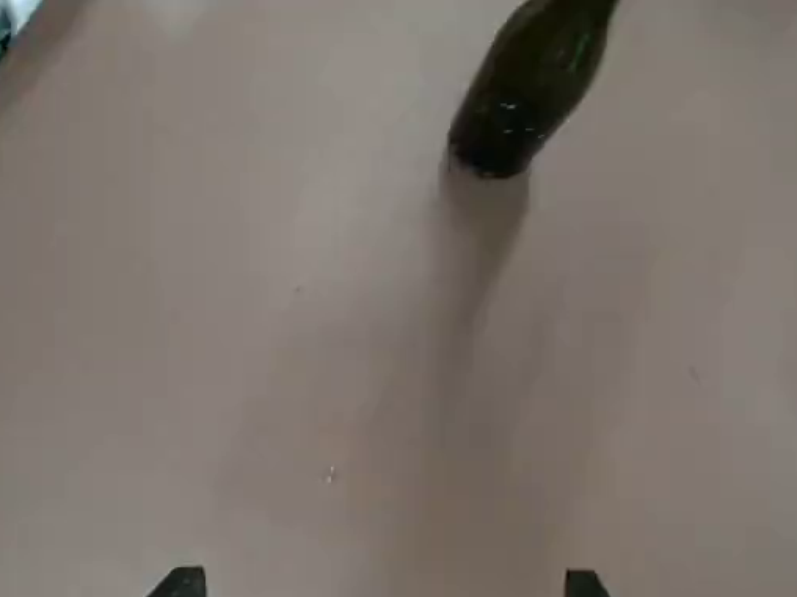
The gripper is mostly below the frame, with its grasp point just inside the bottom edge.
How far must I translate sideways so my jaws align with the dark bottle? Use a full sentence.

The sideways correction needed to align the end effector with the dark bottle is 8.1 centimeters right.

